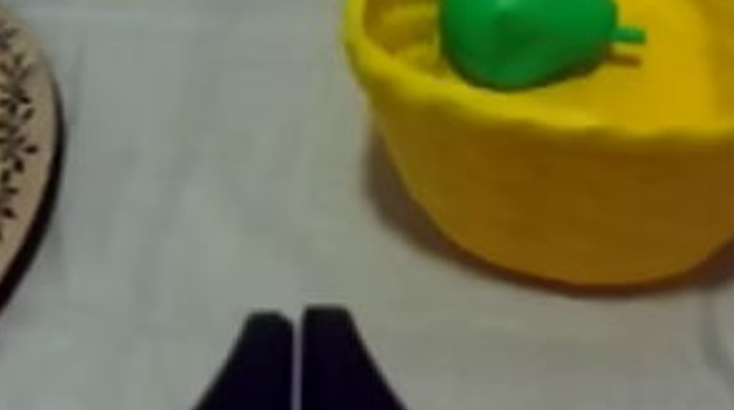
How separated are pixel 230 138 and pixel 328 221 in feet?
0.207

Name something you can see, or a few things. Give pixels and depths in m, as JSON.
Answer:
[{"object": "yellow basket", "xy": [595, 183], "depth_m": 0.297}, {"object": "green pear", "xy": [528, 11], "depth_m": 0.402}]

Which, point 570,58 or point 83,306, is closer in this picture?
point 83,306

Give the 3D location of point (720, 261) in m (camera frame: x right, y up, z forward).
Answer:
(0.140, -0.024, 0.369)

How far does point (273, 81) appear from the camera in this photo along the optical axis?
0.440m

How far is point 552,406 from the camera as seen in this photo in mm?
338

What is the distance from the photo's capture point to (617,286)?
14.36 inches

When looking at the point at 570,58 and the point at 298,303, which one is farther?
the point at 570,58

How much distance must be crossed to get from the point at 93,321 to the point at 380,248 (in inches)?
4.57

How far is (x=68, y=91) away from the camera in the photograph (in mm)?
442

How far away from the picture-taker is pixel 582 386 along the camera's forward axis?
0.342 metres

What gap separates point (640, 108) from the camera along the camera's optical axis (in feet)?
1.378

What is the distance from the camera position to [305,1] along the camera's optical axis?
1.545 feet

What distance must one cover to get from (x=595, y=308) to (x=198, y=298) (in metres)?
0.152

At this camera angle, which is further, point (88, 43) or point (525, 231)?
point (88, 43)

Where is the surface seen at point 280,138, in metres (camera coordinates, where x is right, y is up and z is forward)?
(-0.037, 0.029, 0.419)

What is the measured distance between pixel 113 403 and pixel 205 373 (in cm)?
3.6

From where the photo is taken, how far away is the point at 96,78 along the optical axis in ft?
1.462
